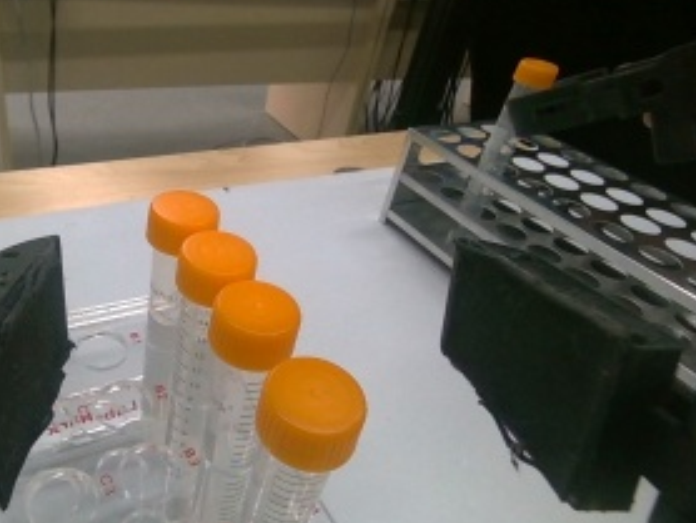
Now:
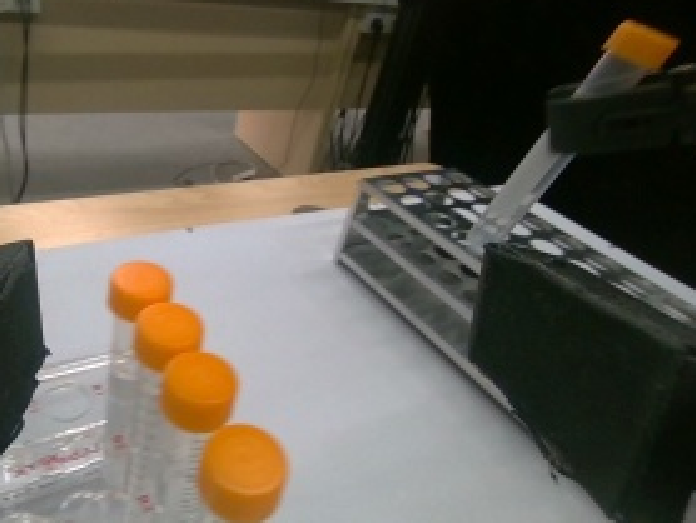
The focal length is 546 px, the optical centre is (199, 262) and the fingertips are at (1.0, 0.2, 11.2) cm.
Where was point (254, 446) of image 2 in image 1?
[324, 380]
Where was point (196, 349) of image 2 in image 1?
[249, 278]
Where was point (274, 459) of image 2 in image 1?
[349, 393]
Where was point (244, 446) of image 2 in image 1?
[312, 380]
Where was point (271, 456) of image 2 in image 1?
[345, 390]
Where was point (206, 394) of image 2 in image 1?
[264, 325]
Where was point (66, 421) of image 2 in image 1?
[103, 370]
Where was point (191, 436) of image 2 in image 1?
[246, 377]
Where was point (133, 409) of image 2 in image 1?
[175, 356]
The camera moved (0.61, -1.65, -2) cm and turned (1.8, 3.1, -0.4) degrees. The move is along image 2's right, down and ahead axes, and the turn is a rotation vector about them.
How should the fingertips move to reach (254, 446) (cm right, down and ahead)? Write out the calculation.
In image 1: (324, 380)
Lens distortion: small
Without the rotation = (324, 380) rotated by (-1.8, -3.1, 0.4) degrees = (293, 397)
Shift in y = 397 - 446 = -49 px
Pixels from centre = 397 - 262 = 135 px
Depth = (focal length · move down - pixels from centre · move ahead) / shift = (546 · (-1.65) - 135 · (-2)) / (-49) = (-900.9 - (-270)) / (-49) = -630.9 / (-49) = 12.9 cm
Right of the camera = (x - centre x) · depth / focal length = (254 - 199) · 12.9 / 546 = 1.3 cm
Down from the camera = (y - centre y) · depth / focal length = (446 - 262) · 12.9 / 546 = 4.3 cm
From the fingertips = (right, down, depth) - fingertips = (1.3, 4.3, 12.9) - (1.0, 0.2, 11.2) = (0.3, 4.1, 1.7) cm
Between the fingers? no
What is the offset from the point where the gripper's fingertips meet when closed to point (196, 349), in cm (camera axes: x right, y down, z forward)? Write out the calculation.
In image 1: (249, 278)
Lens distortion: small
Without the rotation = (249, 278) rotated by (-1.8, -3.1, 0.4) degrees = (219, 295)
Shift in y = 295 - 349 = -54 px
Pixels from centre = 295 - 262 = 33 px
Depth = (focal length · move down - pixels from centre · move ahead) / shift = (546 · (-1.65) - 33 · (-2)) / (-54) = (-900.9 - (-66)) / (-54) = -834.9 / (-54) = 15.5 cm
Right of the camera = (x - centre x) · depth / focal length = (196 - 199) · 15.5 / 546 = -0.1 cm
Down from the camera = (y - centre y) · depth / focal length = (349 - 262) · 15.5 / 546 = 2.5 cm
From the fingertips = (right, down, depth) - fingertips = (-0.1, 2.5, 15.5) - (1.0, 0.2, 11.2) = (-1.1, 2.3, 4.3) cm
Between the fingers? no
